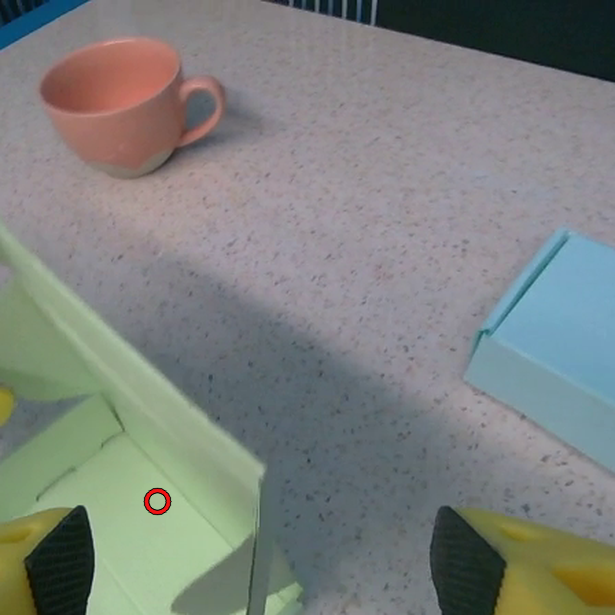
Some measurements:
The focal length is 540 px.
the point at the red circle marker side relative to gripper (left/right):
left
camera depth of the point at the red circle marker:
0.295 m
